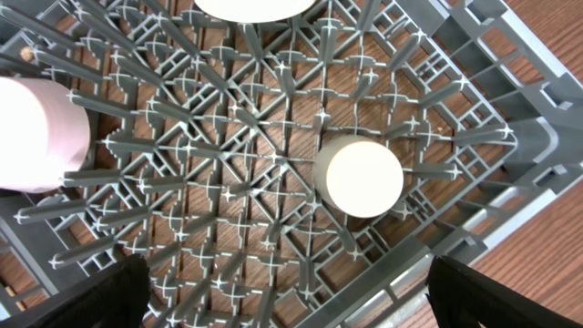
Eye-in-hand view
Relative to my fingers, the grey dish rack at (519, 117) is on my right.
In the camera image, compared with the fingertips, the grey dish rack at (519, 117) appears higher.
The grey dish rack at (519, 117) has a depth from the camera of 300 millimetres.
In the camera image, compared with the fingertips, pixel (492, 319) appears lower.
